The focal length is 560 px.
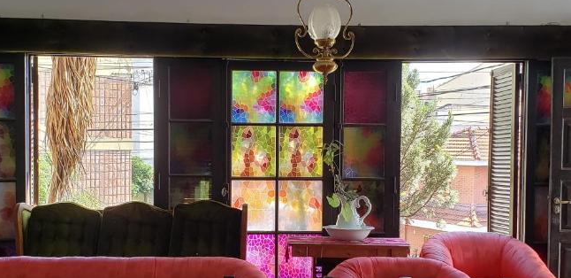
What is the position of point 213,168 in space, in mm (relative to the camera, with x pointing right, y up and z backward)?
(-585, -243, -4556)

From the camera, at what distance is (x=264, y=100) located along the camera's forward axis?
15.1 ft

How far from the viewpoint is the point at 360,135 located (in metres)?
4.61

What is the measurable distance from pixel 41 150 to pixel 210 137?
3528 millimetres

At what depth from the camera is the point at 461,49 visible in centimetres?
455

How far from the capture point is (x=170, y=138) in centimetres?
457

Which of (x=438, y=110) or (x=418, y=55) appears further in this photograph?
(x=438, y=110)

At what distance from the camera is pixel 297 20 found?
15.1 ft

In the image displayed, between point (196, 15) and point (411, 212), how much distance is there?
475 centimetres

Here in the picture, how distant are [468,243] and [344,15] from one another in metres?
2.06

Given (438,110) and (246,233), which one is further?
(438,110)

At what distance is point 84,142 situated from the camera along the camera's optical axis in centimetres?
687

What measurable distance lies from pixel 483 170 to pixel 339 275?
6.08 m

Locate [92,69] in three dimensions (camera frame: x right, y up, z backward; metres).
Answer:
(-2.36, 0.84, -6.92)

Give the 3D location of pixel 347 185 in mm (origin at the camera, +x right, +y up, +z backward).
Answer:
(515, -384, -4589)

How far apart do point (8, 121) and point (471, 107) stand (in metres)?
6.57

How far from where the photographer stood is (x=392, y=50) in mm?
4554

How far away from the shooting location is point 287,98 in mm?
4607

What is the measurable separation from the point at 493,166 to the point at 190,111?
112 inches

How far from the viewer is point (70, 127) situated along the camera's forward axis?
675 centimetres

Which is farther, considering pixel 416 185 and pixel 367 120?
pixel 416 185
